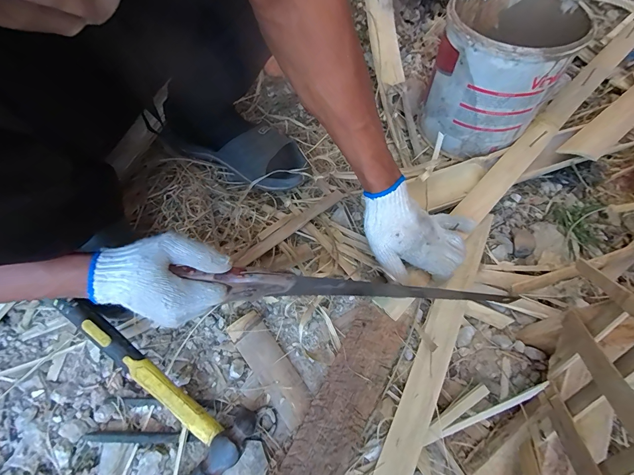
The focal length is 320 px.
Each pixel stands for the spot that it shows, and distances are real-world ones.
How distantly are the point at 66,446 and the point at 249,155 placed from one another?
42.8 centimetres

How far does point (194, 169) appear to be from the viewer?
20.47 inches

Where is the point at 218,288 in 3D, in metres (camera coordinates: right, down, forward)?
(-0.101, 0.053, 0.328)

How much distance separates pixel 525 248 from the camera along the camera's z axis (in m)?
0.467

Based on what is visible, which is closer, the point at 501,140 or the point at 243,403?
the point at 243,403

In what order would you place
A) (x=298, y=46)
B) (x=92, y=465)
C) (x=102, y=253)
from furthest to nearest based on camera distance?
1. (x=92, y=465)
2. (x=102, y=253)
3. (x=298, y=46)

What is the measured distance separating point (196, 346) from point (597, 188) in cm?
66.4

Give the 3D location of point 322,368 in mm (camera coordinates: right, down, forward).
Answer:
(7, 172, 420)

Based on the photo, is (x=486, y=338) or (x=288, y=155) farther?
(x=288, y=155)

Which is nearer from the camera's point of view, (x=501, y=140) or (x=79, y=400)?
(x=79, y=400)

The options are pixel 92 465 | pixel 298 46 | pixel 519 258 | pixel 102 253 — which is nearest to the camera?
pixel 298 46

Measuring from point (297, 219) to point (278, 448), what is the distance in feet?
0.955

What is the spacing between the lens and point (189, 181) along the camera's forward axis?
0.503 m

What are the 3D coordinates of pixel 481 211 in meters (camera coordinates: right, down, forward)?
(0.230, -0.037, 0.446)

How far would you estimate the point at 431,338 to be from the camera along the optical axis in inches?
15.70

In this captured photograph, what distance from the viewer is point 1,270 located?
0.292 m

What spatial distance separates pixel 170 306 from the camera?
0.998ft

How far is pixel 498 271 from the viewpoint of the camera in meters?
0.449

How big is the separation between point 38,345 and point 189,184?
0.296 m

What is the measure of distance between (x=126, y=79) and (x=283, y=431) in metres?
0.683

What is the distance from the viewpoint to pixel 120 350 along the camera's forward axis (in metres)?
0.380

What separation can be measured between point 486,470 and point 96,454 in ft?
1.440

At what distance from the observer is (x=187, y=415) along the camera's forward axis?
1.182 ft
